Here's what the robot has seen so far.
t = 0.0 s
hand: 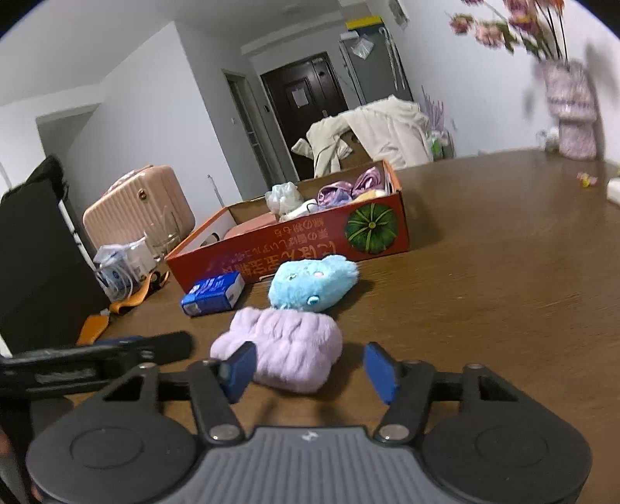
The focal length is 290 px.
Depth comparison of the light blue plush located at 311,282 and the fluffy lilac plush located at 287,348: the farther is the light blue plush.
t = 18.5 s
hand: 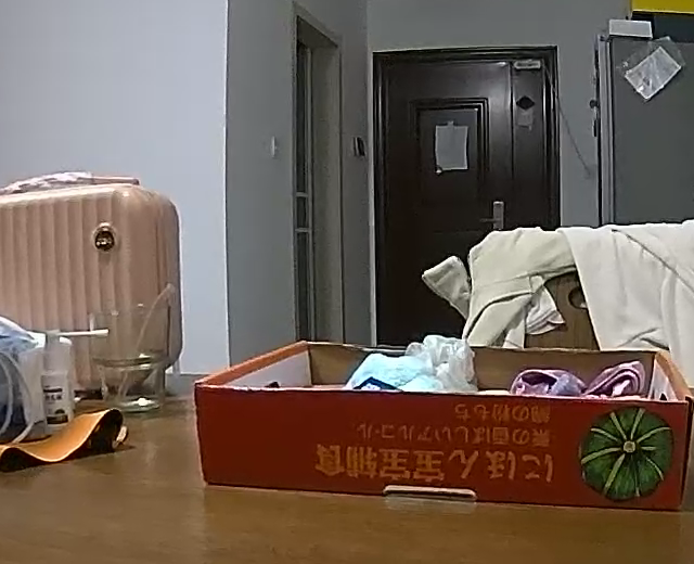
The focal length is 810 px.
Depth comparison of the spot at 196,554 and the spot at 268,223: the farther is the spot at 268,223.
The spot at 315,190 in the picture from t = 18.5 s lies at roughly 439.0 centimetres from the camera.
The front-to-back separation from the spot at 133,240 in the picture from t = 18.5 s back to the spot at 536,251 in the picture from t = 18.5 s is 56.8 centimetres.
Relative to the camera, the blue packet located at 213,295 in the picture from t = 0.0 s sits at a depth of 32.6 centimetres.
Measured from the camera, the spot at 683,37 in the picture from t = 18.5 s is 307.9 centimetres away.
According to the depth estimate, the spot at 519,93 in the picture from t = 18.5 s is 491.4 centimetres from the camera.
